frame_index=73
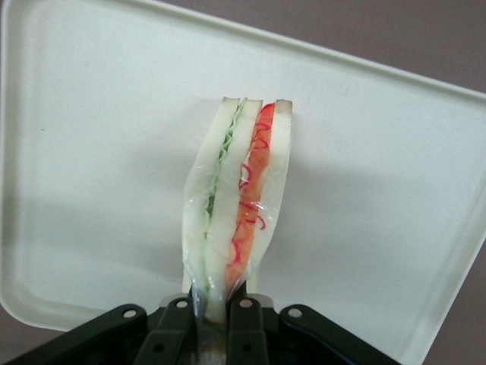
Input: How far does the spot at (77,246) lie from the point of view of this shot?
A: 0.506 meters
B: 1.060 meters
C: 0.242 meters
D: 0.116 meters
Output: C
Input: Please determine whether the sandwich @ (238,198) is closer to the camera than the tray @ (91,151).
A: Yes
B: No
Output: A
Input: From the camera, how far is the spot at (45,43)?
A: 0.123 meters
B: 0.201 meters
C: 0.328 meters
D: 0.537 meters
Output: B
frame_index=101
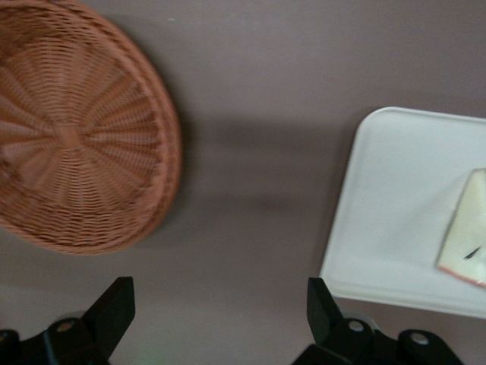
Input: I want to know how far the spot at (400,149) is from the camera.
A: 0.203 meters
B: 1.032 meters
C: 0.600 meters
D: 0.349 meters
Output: D
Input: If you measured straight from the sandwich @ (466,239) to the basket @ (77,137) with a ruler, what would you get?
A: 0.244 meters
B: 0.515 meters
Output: B
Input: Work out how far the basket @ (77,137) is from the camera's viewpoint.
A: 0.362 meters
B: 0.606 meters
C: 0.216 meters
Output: A
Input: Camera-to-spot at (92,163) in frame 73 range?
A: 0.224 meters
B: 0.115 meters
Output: A
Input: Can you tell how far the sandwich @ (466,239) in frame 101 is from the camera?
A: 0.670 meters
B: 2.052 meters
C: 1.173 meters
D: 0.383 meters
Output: D
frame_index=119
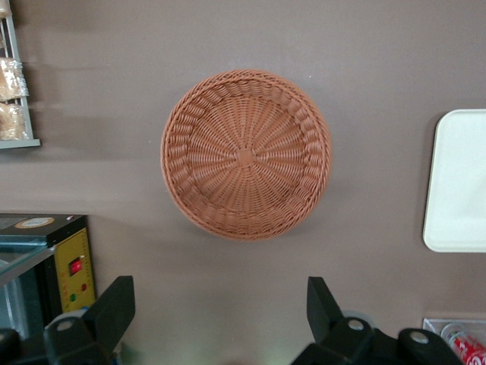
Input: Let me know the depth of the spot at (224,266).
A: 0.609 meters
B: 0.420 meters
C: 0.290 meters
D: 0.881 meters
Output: A
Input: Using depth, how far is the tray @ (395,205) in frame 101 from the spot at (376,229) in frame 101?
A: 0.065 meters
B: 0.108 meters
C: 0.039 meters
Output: C
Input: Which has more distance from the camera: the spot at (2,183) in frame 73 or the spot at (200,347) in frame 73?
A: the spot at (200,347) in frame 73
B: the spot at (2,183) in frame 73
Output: B
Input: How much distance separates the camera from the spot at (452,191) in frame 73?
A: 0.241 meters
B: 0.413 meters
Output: A
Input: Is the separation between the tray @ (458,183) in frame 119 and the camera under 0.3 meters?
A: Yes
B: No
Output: B
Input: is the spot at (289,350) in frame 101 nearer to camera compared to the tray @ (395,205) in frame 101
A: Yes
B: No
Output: B
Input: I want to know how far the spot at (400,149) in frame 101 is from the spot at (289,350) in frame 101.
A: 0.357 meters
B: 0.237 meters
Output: A
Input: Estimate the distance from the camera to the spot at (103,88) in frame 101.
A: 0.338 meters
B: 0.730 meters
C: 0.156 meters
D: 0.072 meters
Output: A
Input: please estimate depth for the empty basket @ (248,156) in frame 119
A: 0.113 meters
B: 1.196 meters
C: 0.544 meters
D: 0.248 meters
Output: C
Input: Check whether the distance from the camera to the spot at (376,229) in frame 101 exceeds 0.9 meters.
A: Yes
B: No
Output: B
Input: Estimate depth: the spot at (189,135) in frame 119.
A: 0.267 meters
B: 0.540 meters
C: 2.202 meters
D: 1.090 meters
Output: B
